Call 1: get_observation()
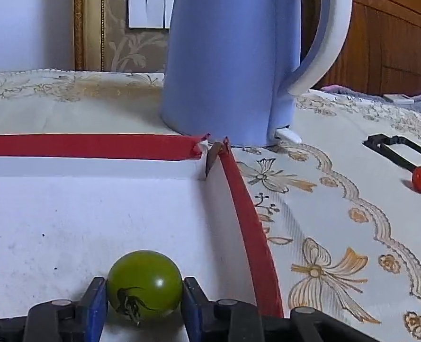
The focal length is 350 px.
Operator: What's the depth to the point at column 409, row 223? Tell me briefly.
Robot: 263 mm.
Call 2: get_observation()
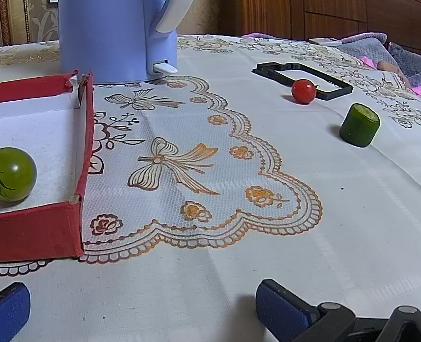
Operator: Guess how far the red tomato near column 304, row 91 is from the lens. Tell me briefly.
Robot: Roughly 365 mm from the viewpoint.
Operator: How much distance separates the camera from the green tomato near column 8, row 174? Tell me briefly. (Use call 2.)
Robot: Roughly 171 mm from the viewpoint.
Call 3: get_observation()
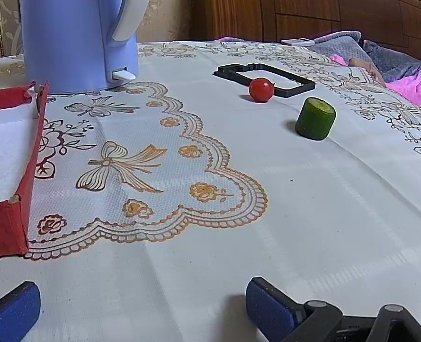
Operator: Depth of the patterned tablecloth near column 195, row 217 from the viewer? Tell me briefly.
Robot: Depth: 203 mm.
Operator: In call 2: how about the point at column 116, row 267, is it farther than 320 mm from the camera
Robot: no
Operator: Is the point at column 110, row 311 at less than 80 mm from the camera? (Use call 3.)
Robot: no
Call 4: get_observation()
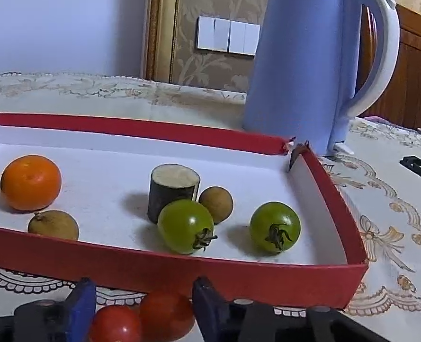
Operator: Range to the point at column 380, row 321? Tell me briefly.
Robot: It's about 186 mm away.
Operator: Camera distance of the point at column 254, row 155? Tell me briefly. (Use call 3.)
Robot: Estimated at 274 mm.
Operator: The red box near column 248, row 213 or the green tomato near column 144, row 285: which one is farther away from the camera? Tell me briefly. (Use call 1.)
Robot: The red box.
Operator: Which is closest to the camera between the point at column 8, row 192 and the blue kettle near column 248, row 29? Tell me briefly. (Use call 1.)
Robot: Going with the point at column 8, row 192.
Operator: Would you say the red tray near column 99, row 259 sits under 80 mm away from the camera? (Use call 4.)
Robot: no
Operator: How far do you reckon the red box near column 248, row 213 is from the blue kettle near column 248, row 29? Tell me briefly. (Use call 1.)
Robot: 184 mm or so.
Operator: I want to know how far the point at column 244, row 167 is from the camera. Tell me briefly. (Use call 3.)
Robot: I'd say 256 mm.
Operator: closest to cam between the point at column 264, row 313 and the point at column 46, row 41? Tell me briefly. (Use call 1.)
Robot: The point at column 264, row 313 is closest.
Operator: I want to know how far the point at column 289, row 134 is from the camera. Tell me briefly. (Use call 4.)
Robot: It's about 421 mm away.
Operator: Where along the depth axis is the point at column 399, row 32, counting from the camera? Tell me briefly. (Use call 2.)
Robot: The camera is 1326 mm from the point at column 399, row 32.
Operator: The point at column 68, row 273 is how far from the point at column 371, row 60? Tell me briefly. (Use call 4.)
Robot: Roughly 1039 mm.
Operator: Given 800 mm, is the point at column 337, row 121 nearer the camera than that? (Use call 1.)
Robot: yes
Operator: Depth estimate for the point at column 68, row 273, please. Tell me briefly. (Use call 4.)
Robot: About 170 mm from the camera.
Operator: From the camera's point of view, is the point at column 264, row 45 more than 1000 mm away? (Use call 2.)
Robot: no
